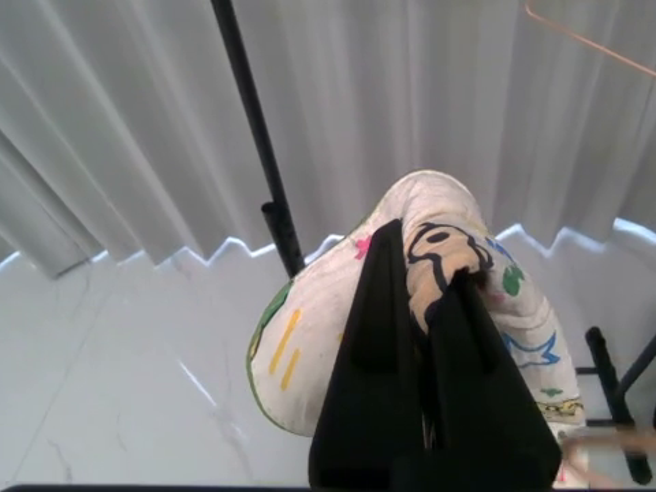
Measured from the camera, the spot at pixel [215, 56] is 114.2 centimeters away.
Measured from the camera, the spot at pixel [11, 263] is 178.9 centimeters away.
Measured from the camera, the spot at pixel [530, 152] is 125.7 centimeters away.
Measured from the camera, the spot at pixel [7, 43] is 113.2 centimeters away.
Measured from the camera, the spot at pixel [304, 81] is 116.9 centimeters away.
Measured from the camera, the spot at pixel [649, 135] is 112.4 centimeters away.
